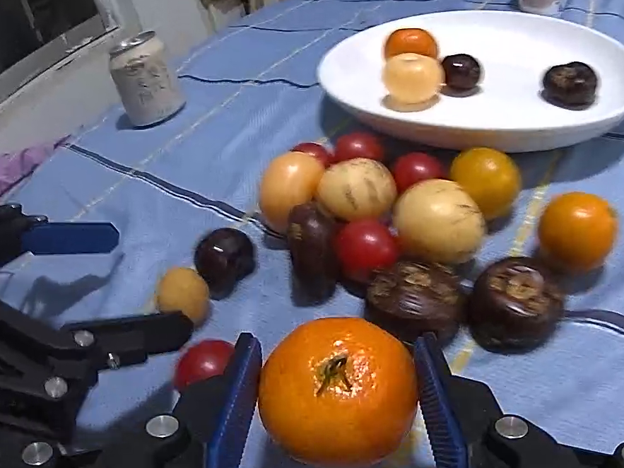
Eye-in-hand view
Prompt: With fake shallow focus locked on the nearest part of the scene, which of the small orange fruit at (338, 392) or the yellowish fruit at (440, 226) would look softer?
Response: the yellowish fruit

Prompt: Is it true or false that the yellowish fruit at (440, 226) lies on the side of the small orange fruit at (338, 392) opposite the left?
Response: true

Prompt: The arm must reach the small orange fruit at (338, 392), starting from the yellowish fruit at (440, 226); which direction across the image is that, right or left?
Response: left

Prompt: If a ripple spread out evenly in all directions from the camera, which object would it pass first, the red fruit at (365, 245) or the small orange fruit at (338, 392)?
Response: the small orange fruit

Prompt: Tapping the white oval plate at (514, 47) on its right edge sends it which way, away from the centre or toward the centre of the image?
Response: toward the centre

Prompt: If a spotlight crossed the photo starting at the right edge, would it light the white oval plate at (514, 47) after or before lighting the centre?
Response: before

